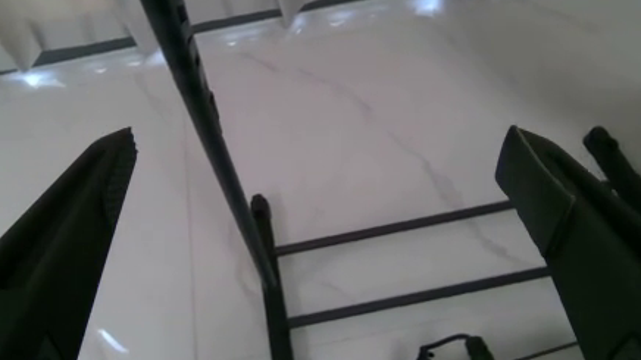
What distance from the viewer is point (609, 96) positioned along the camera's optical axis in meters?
1.11

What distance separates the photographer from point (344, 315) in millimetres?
847

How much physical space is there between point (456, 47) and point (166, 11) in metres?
1.11

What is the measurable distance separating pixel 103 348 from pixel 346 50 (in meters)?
0.88

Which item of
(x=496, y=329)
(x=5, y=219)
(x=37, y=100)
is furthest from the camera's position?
(x=37, y=100)

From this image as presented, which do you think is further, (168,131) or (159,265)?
(168,131)

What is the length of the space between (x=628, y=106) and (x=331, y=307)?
2.617 feet

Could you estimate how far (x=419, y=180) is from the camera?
1.00m

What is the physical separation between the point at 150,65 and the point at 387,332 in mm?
899

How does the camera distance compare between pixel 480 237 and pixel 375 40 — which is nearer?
pixel 480 237

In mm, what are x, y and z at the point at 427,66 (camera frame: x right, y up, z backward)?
(260, 279, -1186)

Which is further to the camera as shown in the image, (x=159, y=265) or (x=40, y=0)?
(x=40, y=0)

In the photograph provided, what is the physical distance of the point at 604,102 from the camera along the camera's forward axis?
1.10 metres

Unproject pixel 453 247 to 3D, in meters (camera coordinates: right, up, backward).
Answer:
(0.245, -0.125, -0.916)

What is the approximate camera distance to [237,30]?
128.8 cm

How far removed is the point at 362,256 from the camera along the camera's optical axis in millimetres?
912

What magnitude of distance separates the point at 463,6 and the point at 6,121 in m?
1.24

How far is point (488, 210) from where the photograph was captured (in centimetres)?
95.5

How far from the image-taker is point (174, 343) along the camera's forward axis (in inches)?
32.75

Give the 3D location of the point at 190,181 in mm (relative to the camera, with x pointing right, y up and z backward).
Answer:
(-284, -3, -1025)

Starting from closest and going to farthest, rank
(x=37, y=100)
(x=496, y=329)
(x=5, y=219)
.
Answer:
1. (x=496, y=329)
2. (x=5, y=219)
3. (x=37, y=100)

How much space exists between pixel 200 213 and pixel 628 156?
0.88m

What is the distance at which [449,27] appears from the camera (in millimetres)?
1259
